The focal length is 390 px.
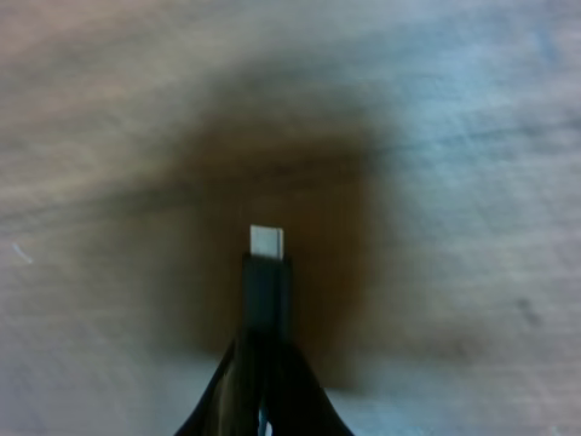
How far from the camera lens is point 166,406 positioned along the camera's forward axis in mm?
105

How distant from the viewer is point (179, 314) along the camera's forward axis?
0.331ft

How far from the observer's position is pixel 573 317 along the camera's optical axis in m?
0.091

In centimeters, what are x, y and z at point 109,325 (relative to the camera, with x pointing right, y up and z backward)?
(-4.9, -2.9, -10.3)

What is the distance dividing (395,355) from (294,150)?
55 millimetres

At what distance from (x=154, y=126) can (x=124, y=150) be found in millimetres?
10

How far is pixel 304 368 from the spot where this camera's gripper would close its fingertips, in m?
0.019

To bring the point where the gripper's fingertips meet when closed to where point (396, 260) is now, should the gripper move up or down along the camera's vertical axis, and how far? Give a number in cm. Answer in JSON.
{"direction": "up", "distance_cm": 2.4}

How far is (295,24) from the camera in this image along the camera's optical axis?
90 mm

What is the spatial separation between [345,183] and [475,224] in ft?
0.101

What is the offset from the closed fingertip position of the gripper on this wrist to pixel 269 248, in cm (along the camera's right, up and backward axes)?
(-0.2, 2.7, -0.1)

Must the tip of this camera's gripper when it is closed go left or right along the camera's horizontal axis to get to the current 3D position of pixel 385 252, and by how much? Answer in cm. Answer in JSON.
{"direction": "right", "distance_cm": 2.6}

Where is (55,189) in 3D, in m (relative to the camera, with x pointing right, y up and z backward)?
(-0.062, 0.007, -0.101)

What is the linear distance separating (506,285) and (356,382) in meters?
0.042

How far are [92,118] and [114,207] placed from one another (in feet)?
0.076

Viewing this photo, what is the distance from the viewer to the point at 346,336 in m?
0.097

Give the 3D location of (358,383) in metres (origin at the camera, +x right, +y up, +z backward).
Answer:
(0.017, -0.041, -0.098)

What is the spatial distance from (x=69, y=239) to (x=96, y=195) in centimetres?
1.4

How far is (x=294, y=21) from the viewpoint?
9.0 centimetres

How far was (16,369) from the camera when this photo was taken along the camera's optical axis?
0.355 ft

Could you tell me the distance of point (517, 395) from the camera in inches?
3.73

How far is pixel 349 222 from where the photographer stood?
9.4 cm
